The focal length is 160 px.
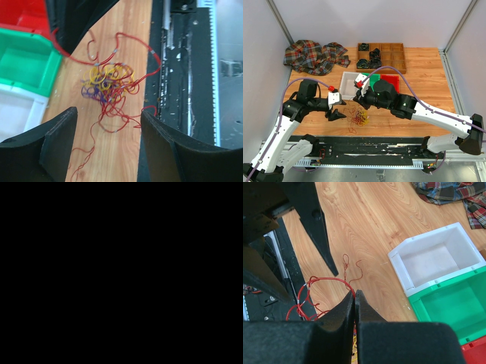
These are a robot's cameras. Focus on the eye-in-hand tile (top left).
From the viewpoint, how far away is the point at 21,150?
5.6 cm

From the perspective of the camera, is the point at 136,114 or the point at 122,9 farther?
the point at 122,9

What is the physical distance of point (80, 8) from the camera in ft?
0.34

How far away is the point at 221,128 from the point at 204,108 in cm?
5.3

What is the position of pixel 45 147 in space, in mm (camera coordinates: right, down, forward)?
(-38, 28, 78)

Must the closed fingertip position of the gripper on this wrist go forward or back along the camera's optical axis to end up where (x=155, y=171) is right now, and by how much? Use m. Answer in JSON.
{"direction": "back", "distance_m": 0.045}

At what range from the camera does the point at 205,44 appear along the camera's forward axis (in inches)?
16.72

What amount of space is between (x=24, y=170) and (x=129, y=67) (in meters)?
0.36

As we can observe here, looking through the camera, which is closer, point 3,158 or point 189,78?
point 3,158

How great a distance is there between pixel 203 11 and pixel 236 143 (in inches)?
13.27

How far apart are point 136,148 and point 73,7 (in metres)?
0.32

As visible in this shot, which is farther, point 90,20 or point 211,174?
point 90,20

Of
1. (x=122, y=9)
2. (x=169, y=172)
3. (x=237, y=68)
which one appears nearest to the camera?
(x=169, y=172)

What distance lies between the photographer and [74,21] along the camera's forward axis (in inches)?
4.20

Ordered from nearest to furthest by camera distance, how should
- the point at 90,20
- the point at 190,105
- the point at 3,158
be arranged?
the point at 3,158 < the point at 90,20 < the point at 190,105

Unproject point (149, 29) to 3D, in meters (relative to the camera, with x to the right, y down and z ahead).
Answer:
(0.074, -0.164, 0.440)

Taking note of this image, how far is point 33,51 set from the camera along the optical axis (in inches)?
15.73

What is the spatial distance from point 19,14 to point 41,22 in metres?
0.07

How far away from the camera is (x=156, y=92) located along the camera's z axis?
1.294 feet

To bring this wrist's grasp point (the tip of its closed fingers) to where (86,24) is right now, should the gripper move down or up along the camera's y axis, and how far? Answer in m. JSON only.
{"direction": "up", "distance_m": 0.070}

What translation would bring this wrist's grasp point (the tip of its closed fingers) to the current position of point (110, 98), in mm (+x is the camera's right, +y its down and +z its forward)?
(-15, -3, 235)

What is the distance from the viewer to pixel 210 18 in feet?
1.46

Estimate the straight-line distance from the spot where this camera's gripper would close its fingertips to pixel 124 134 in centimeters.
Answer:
22.9

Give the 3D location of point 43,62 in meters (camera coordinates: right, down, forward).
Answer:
(-0.198, -0.073, 0.404)

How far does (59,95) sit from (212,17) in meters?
0.44

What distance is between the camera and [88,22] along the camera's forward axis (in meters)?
0.12

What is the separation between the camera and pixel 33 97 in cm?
32.9
